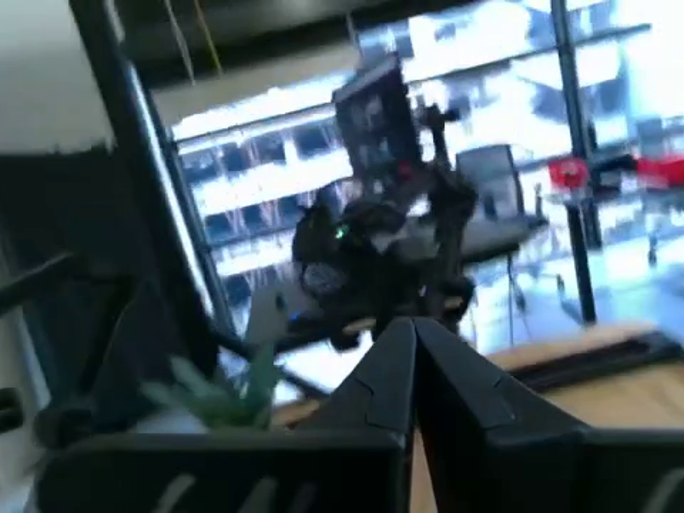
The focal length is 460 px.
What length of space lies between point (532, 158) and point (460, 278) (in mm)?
3275

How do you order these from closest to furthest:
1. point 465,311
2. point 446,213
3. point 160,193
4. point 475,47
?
point 465,311
point 160,193
point 446,213
point 475,47

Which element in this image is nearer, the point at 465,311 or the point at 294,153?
the point at 465,311

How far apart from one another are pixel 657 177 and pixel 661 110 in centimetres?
143.5

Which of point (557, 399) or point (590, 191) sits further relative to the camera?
point (590, 191)

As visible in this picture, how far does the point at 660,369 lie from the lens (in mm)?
704

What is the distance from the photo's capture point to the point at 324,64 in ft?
11.175

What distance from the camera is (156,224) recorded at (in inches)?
26.87

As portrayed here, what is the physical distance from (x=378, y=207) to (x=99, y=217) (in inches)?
103.35

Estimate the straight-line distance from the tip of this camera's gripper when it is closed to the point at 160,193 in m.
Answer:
0.649

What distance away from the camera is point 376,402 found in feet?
0.216

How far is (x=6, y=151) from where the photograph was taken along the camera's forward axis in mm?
2710

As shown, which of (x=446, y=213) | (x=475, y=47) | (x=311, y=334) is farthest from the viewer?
(x=475, y=47)

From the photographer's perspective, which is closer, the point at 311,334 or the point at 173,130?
the point at 311,334

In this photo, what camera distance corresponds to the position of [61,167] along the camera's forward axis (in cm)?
271.2

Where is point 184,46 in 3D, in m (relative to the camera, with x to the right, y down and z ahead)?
(-1.096, -1.472, 3.302)

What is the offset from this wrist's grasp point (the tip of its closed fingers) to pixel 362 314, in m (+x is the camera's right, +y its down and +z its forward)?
(0.005, 0.043, 0.388)

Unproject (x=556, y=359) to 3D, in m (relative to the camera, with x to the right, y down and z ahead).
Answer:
(0.377, 0.181, 0.787)

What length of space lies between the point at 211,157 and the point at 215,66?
2.153 feet

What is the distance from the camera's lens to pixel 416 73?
342.5 centimetres

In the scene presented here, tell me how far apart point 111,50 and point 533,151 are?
333.7 centimetres

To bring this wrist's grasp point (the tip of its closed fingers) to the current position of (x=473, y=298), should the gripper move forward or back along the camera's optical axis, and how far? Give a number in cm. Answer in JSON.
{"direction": "forward", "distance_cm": 48.6}

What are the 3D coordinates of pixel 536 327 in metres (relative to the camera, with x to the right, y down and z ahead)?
(1.184, 0.428, 2.733)

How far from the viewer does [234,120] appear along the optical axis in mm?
3526

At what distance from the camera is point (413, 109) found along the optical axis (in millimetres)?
1141

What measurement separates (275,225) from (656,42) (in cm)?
316.0

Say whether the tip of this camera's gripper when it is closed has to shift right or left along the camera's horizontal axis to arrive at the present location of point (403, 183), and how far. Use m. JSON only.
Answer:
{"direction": "right", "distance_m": 0.073}
